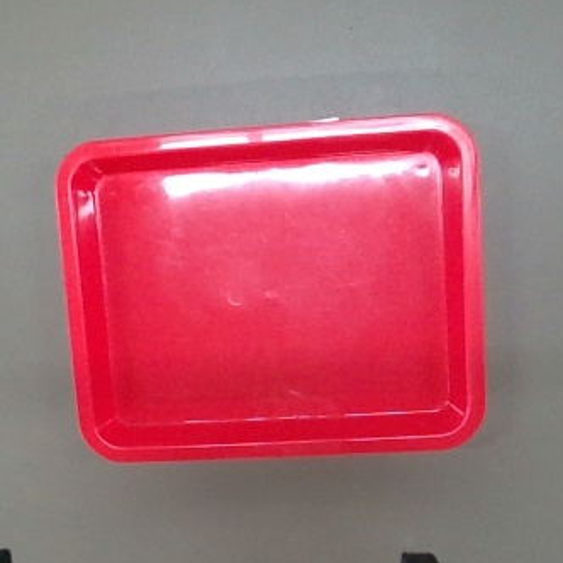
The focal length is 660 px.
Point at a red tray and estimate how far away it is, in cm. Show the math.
Pixel: (272, 280)
Opposite edges: (67, 303), (480, 279)
Span in pixels = sqrt((480 - 67)^2 + (303 - 279)^2) = 414 px
Physical span ≈ 33.0 cm
Depth = focal length * physical span / span in pixels = 660 * 33.0 / 414 = 52.6 cm
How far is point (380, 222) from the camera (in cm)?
53.3
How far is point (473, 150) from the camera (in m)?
0.49
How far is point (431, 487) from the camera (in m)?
0.56
